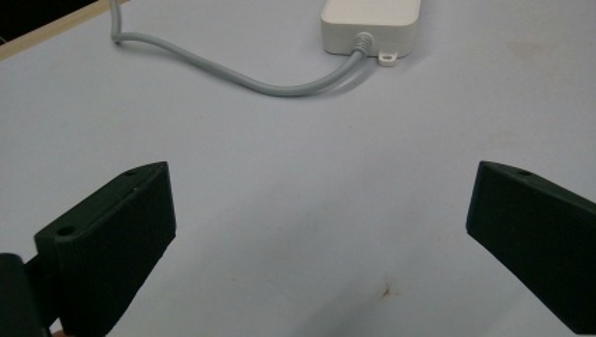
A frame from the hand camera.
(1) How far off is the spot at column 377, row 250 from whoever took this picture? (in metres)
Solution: Around 0.158 m
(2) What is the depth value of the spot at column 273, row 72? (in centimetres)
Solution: Around 24.7 cm
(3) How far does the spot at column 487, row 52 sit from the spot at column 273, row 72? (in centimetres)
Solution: Around 16.0 cm
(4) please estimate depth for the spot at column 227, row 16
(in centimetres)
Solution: Around 30.5 cm
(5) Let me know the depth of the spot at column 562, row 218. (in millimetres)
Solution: Around 67 mm
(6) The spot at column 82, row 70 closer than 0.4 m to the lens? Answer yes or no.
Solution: Yes
